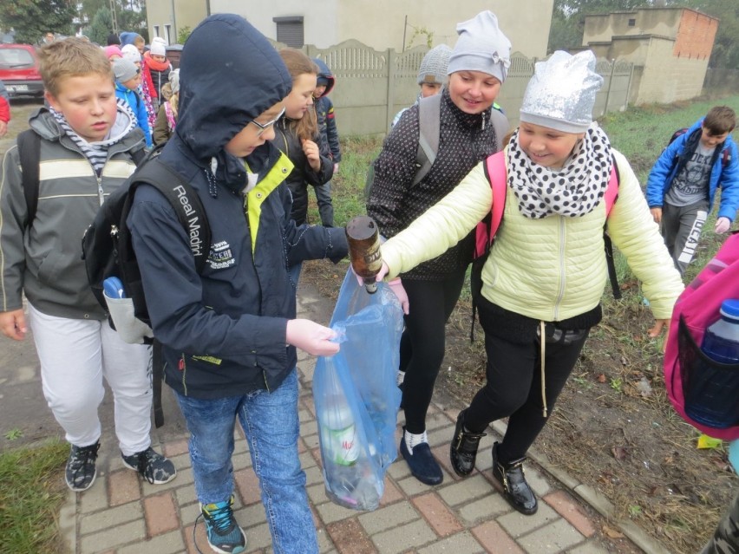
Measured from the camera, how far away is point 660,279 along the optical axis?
83.0 inches

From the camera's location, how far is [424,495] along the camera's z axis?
2.63m

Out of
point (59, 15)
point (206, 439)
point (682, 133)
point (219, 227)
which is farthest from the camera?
point (59, 15)

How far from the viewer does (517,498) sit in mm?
2541

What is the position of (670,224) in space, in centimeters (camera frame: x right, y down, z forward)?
(282, -49, 514)

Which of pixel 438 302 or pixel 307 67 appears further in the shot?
pixel 307 67

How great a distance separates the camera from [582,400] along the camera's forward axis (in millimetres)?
3396

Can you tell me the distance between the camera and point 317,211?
669cm

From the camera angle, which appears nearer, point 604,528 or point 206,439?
point 206,439

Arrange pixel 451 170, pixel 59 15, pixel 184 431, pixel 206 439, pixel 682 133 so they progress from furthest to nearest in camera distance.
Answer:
pixel 59 15 → pixel 682 133 → pixel 184 431 → pixel 451 170 → pixel 206 439

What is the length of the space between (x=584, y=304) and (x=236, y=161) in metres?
1.47

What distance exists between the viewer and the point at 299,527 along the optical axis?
6.18 ft

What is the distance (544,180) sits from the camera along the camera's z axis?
6.35 ft

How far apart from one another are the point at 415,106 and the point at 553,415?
1992 mm

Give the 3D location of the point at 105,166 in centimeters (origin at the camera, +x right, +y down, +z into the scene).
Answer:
(-105, -44, 218)

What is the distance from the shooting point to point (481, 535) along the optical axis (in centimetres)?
242

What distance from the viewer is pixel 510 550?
2.35m

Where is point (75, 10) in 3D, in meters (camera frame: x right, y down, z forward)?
(-20.34, -18.39, 37.78)

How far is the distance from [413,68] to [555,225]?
10550 millimetres

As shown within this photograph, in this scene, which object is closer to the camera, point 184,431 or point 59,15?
point 184,431

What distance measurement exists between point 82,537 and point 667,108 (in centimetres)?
2550

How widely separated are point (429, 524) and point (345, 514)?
38 cm

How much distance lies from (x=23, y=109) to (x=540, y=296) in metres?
18.8
